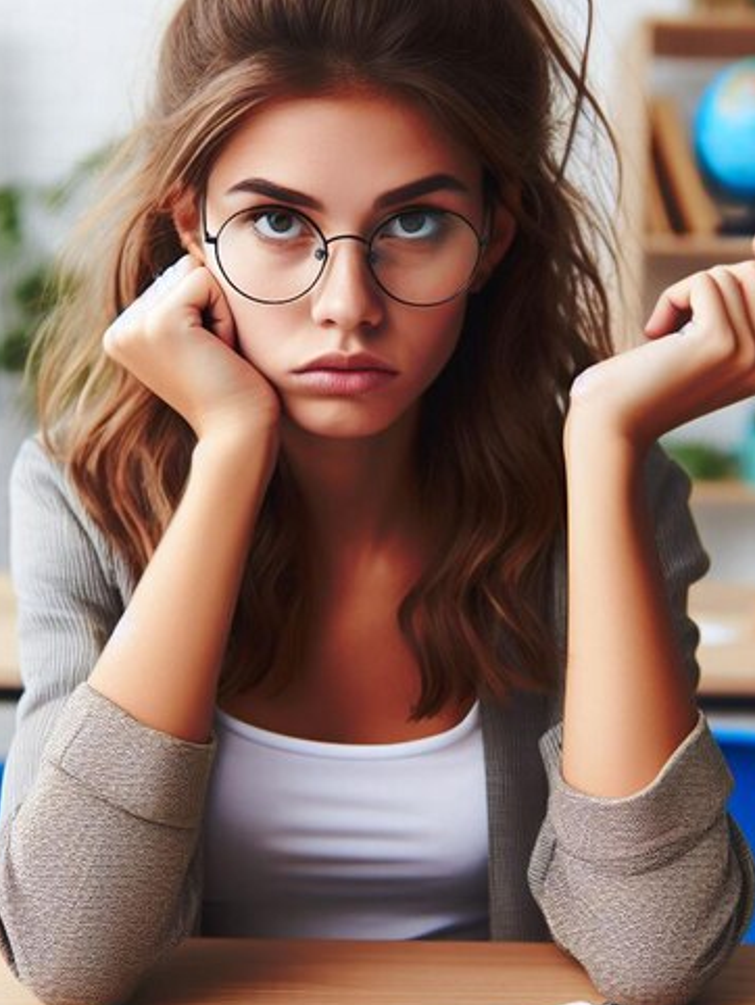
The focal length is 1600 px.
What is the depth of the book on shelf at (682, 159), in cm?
416.8
